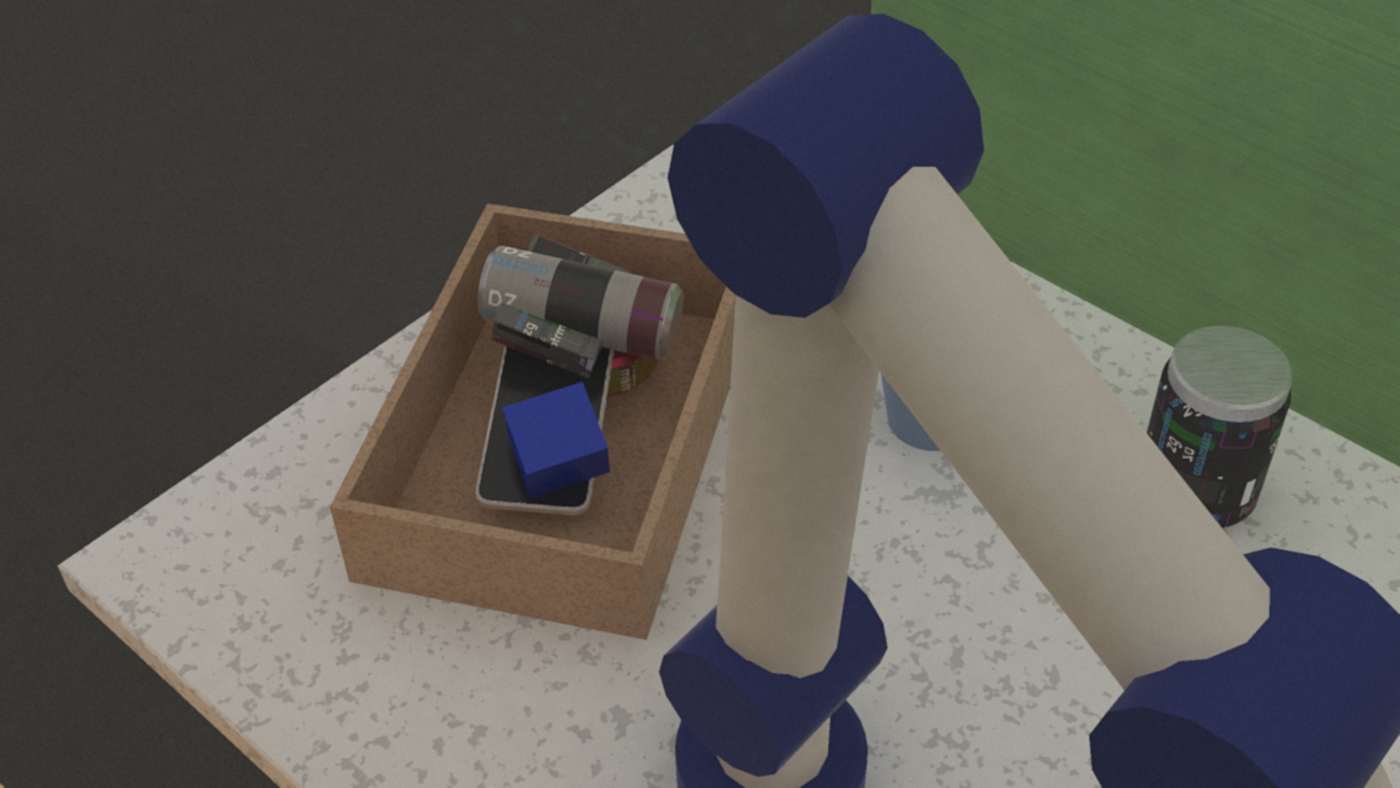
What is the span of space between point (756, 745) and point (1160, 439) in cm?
37.3

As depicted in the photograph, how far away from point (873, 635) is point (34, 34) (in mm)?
2757

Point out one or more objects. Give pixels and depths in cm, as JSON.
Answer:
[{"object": "block", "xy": [557, 439], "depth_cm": 110.3}]

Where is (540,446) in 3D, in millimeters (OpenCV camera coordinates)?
(-102, 34, 1101)

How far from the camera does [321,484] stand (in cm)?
117.2

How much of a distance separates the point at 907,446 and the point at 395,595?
362 millimetres

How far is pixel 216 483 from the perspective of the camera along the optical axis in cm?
117.4

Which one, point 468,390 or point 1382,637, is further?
point 468,390

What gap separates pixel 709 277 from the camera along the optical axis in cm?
124.8

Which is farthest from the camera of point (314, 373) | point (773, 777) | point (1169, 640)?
point (314, 373)

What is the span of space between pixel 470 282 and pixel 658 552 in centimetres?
27.7

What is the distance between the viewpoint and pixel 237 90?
306.0 cm

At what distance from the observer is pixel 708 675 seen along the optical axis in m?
0.88

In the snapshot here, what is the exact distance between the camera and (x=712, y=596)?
3.611ft

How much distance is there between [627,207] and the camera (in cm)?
137.3

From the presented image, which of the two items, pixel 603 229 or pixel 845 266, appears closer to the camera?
pixel 845 266

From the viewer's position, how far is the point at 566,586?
3.470ft

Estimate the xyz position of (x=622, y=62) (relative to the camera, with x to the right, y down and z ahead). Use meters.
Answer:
(-0.140, -0.599, 3.103)
